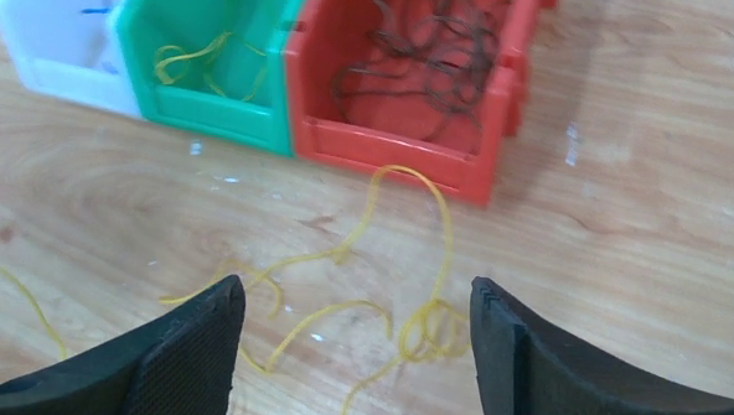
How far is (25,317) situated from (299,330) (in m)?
0.218

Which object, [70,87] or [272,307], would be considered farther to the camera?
[70,87]

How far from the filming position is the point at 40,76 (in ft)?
1.317

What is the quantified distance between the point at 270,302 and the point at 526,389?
25.9cm

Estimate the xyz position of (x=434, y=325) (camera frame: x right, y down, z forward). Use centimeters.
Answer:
(3.8, 6.7, 29.9)

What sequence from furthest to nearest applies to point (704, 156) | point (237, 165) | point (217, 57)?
1. point (217, 57)
2. point (237, 165)
3. point (704, 156)

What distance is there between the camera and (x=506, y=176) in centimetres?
31.1

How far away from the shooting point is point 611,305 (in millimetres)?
274

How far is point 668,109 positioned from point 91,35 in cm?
42.8

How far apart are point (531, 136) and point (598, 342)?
0.122 metres

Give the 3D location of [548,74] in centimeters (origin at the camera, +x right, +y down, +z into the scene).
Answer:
(11.0, -8.0, 32.2)

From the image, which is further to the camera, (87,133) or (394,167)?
(87,133)

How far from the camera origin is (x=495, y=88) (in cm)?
24.5

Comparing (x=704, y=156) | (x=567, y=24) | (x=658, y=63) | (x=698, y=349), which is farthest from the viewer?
(x=567, y=24)

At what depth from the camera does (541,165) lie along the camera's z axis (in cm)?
30.7

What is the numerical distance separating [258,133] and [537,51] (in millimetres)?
179

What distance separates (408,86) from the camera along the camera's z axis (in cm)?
34.2

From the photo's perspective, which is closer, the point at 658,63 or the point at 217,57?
the point at 658,63

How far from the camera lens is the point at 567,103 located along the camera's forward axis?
31.3 cm

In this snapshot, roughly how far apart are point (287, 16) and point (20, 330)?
0.978 feet

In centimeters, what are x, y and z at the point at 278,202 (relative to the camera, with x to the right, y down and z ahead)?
(-5.8, -0.3, 35.2)

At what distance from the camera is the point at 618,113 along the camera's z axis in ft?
0.992

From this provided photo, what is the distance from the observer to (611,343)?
0.269 metres
